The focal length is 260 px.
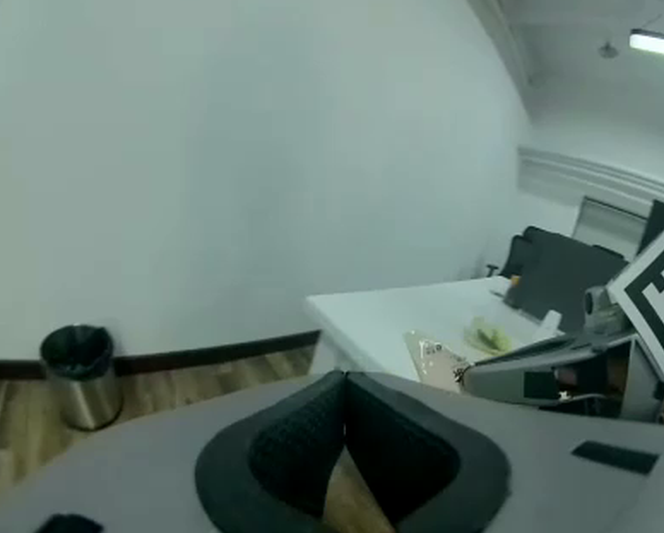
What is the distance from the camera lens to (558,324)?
54.6cm

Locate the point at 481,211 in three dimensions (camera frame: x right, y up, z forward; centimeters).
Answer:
(148.2, 52.8, 228.7)

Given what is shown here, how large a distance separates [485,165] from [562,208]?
1.64 metres

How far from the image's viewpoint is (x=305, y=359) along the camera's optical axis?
4.602ft

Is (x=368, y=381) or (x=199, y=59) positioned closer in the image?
(x=368, y=381)

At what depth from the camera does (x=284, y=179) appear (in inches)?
39.93

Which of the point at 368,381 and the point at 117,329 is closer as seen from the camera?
the point at 368,381

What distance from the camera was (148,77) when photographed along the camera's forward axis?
0.58 meters

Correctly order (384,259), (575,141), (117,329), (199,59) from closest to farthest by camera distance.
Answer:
(199,59) < (117,329) < (384,259) < (575,141)

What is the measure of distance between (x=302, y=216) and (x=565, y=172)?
11.007 ft

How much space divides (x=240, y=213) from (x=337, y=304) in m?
0.70

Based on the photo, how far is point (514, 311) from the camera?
2.162ft

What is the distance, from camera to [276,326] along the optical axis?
131.1 cm

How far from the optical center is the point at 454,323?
18.89 inches

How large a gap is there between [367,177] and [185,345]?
3.848ft

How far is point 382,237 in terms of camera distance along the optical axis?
1.52 m

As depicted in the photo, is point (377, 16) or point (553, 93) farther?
point (553, 93)

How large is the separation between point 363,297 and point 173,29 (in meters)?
0.97

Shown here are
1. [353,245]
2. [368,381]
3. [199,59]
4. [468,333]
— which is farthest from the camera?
[353,245]

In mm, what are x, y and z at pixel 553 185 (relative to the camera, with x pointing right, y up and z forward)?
(2880, 1003, 2603)

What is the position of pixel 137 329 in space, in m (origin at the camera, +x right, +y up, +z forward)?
(-0.762, -0.260, 0.881)

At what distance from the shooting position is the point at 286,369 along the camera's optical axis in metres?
1.28

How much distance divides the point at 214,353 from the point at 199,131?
3.119 ft
